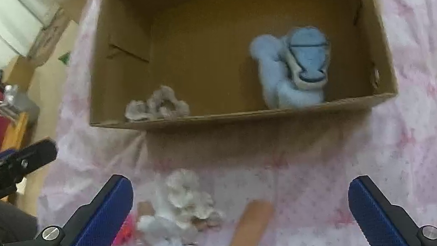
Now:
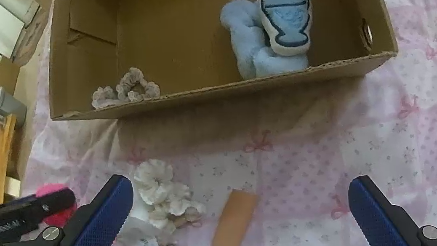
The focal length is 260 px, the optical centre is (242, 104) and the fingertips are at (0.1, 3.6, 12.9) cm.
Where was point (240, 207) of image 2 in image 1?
[257, 215]
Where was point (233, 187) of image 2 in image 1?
[252, 198]
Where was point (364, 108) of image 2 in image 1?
[368, 136]
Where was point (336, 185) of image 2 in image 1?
[340, 200]
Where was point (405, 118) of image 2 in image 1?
[403, 147]
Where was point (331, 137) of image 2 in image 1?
[339, 160]
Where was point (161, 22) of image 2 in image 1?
[193, 47]
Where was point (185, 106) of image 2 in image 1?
[211, 125]
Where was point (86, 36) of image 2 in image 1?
[123, 52]
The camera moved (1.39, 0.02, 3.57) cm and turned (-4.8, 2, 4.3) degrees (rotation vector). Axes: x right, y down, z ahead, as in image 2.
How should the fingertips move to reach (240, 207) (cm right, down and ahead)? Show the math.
Same point in image 1: (257, 215)
Lens distortion: too large to triangulate
Depth: about 19.0 cm
Right of the camera: about -0.2 cm
Down from the camera: about 8.0 cm
Offset = (right, down, depth) - fingertips = (-0.2, 8.0, 19.0) - (0.1, 3.6, 12.9) = (-0.3, 4.4, 6.1) cm
Between the fingers? no
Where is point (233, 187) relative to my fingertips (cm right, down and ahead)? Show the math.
Same point in image 1: (252, 198)
Lens distortion: too large to triangulate
Depth: about 20.6 cm
Right of the camera: about -0.8 cm
Down from the camera: about 6.8 cm
Offset = (right, down, depth) - fingertips = (-0.8, 6.8, 20.6) - (0.1, 3.6, 12.9) = (-0.9, 3.2, 7.7) cm
Between the fingers? no
